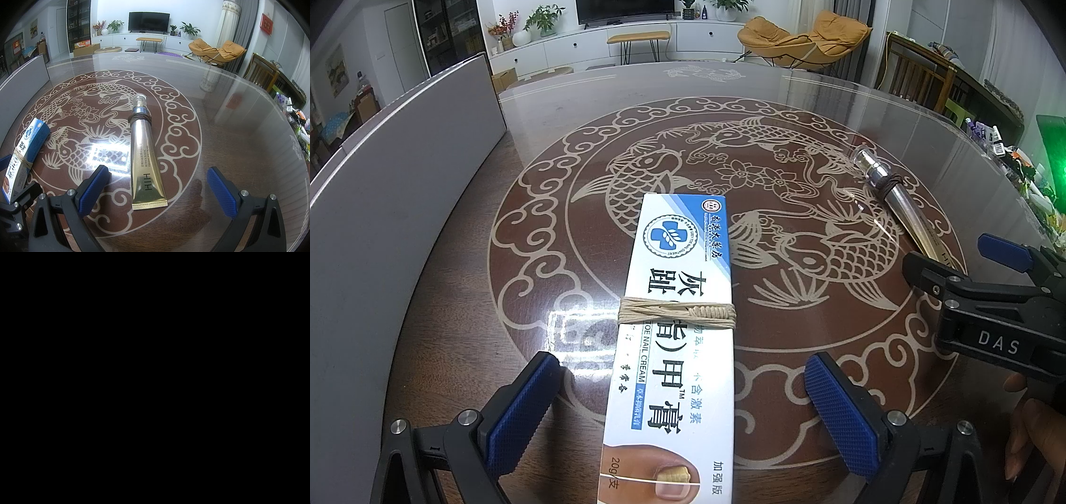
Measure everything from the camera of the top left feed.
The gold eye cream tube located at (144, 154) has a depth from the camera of 4.4 inches.
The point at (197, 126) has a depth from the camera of 6.3 inches.
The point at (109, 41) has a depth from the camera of 78.8 inches.
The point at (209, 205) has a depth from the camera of 3.8 inches.
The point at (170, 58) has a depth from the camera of 13.8 inches.
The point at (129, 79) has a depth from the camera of 8.8 inches.
